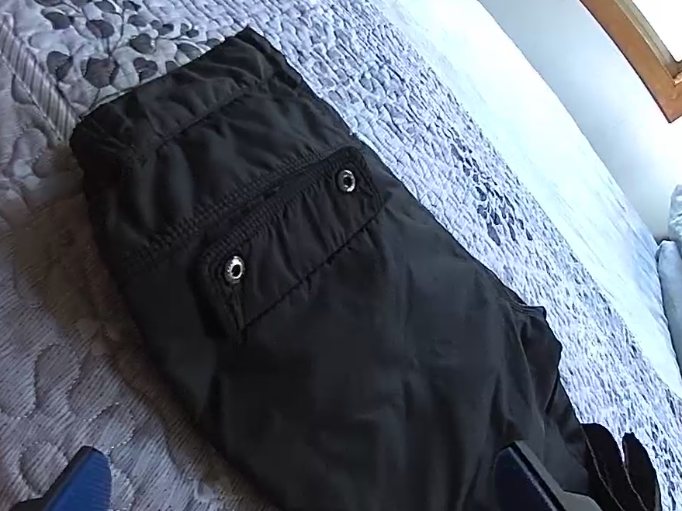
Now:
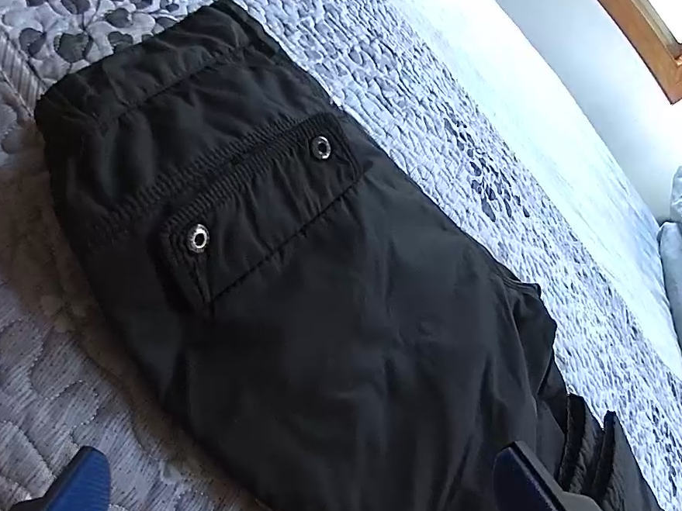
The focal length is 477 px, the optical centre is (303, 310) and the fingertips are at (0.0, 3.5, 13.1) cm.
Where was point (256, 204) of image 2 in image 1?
[287, 236]
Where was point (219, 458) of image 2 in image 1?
[249, 476]
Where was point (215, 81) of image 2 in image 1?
[244, 113]
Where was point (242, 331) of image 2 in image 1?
[270, 355]
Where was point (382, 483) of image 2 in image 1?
[401, 498]
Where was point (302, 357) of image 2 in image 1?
[328, 380]
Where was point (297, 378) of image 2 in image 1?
[323, 400]
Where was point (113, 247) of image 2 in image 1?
[153, 276]
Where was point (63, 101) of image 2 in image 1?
[100, 130]
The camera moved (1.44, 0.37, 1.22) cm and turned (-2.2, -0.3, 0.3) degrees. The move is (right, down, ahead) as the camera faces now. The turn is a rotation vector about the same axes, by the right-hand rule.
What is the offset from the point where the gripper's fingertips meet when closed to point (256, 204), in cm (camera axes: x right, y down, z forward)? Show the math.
Same point in image 1: (287, 236)
Lens distortion: small
Corrected for the turn = (287, 236) rotated by (2.2, 0.3, -0.3) degrees = (289, 217)
Disparity in x = 289 - 256 = 33 px
Pixels from centre = 289 - 303 = -14 px
Depth = (focal length * move right - pixels from centre * move ahead) / disparity = (477 * 1.44 - (-14) * 1.22) / 33 = (686.88 - (-17.08)) / 33 = 703.96 / 33 = 21.3 cm
Right of the camera = (x - centre x) * depth / focal length = (256 - 303) * 21.3 / 477 = -2.1 cm
Down from the camera = (y - centre y) * depth / focal length = (204 - 310) * 21.3 / 477 = -4.7 cm
Offset = (right, down, depth) - fingertips = (-2.1, -4.7, 21.3) - (0.0, 3.5, 13.1) = (-2.1, -8.2, 8.2) cm
If I closed now, would that point be between the fingertips? no
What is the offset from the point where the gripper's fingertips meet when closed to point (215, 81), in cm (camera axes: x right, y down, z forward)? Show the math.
Same point in image 1: (244, 113)
Lens distortion: too large to triangulate
Depth: about 22.3 cm
Right of the camera: about -4.6 cm
Down from the camera: about -11.8 cm
Offset = (right, down, depth) - fingertips = (-4.6, -11.8, 22.3) - (0.0, 3.5, 13.1) = (-4.6, -15.3, 9.2) cm
If I closed now, would that point be between the fingertips? no
